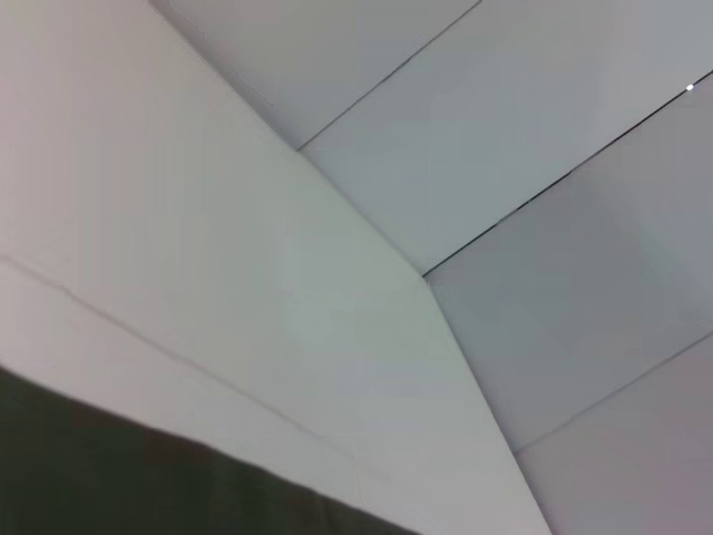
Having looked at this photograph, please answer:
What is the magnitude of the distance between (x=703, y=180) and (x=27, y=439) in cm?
101.8

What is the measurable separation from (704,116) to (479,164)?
352mm

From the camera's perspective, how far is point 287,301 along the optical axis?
23.82 inches

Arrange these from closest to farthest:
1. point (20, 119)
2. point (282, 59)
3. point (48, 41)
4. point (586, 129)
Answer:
point (20, 119), point (48, 41), point (282, 59), point (586, 129)

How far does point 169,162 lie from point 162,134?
0.039 metres

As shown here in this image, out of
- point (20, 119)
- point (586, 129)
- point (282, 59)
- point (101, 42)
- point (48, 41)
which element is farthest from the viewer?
point (586, 129)

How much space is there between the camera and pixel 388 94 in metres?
0.988

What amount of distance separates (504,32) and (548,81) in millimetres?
116

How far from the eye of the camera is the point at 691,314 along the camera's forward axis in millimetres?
936

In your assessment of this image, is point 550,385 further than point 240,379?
Yes

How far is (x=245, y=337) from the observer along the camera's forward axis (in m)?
0.491

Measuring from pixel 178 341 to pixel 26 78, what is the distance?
20.9cm

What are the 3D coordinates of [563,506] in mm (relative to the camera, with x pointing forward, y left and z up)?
(914, -285, -313)

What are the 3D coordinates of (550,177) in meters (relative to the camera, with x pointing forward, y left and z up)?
(1.153, -0.341, 0.159)

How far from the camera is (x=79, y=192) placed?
42.1 cm

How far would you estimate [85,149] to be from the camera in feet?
1.518

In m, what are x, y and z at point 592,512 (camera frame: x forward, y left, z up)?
(0.889, -0.315, -0.312)

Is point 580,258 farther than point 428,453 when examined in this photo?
Yes

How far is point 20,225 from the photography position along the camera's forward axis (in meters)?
0.352

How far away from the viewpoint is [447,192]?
44.16 inches

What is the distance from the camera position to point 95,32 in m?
0.616

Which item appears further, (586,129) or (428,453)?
(586,129)

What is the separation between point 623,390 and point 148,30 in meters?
0.761
